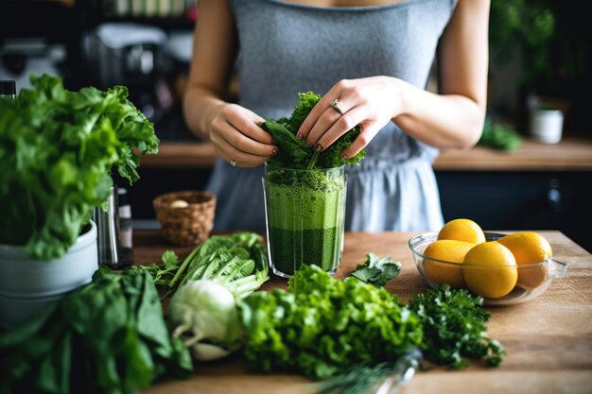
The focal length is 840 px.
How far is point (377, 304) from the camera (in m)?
0.88
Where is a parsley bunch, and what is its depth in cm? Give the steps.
Pixel: (455, 327)
Edge pixels: (422, 293), (493, 366)
Apparent span = √((493 - 422)² + (366 - 293)²) = 102 px
Real span ≈ 10.9 cm
Distance = focal length × real span / apparent span = 840 × 10.9 / 102 = 89.8 cm
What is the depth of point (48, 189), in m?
0.83
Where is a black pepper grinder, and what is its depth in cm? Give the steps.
Pixel: (125, 228)
Edge pixels: (122, 187), (127, 265)
Apparent span = √((127 - 122)² + (265 - 187)²) = 78 px
Real span ≈ 10.6 cm
Distance = focal length × real span / apparent span = 840 × 10.6 / 78 = 114.2 cm
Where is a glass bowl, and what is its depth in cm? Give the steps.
Pixel: (456, 272)
Edge pixels: (414, 259), (562, 276)
Apparent span = √((562 - 414)² + (276 - 259)²) = 149 px
Real span ≈ 17.2 cm
Distance = focal length × real span / apparent span = 840 × 17.2 / 149 = 97.0 cm
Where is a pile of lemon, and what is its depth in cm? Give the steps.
Pixel: (486, 259)
Edge pixels: (423, 253), (547, 265)
Apparent span = √((547 - 423)² + (265 - 253)²) = 125 px
Real span ≈ 14.5 cm
Distance = focal length × real span / apparent span = 840 × 14.5 / 125 = 97.4 cm
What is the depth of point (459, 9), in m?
1.25
